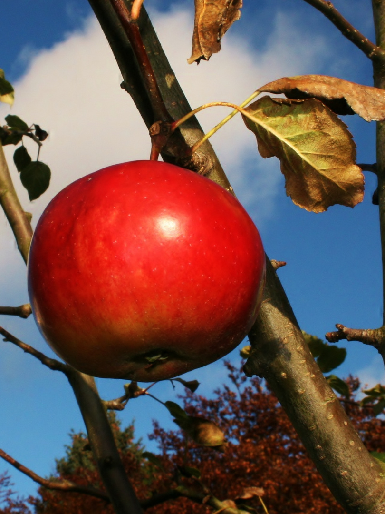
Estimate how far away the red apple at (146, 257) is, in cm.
53.6
